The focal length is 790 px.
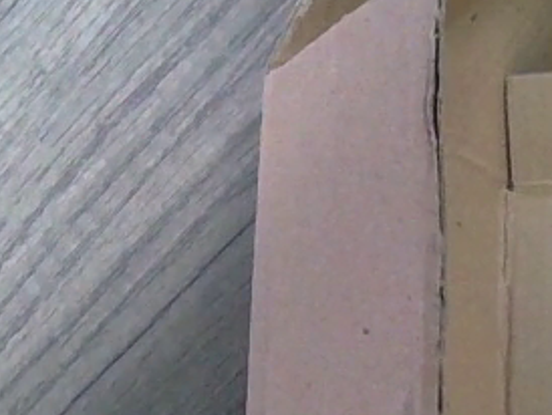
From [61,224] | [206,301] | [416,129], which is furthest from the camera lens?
[61,224]

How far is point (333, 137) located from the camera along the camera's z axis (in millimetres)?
137

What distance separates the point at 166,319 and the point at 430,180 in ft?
0.48

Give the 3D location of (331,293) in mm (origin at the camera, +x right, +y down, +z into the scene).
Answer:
(9, 14, 128)

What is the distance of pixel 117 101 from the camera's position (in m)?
0.27

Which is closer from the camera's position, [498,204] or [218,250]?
[498,204]

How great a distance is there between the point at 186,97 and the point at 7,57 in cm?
7.4

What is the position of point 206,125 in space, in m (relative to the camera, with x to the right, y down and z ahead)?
(-0.021, -0.024, 0.256)

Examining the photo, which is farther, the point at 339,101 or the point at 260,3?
the point at 260,3

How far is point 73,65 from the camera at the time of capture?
0.28 meters

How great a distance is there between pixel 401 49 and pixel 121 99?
0.16m

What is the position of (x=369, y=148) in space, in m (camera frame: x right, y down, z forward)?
(0.015, -0.009, 0.129)

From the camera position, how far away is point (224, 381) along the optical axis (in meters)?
0.23

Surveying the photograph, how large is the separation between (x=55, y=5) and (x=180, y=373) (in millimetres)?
136

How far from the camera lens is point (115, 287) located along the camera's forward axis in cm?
25.6

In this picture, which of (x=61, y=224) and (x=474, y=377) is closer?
(x=474, y=377)

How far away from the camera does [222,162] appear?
0.822 ft

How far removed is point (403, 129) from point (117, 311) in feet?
0.50

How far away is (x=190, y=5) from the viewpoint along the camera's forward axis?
0.27m

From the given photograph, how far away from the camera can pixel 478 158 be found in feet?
0.64

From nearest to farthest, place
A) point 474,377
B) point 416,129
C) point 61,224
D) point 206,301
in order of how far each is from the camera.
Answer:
point 416,129, point 474,377, point 206,301, point 61,224

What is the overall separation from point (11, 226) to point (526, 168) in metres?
0.17

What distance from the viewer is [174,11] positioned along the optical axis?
272 millimetres
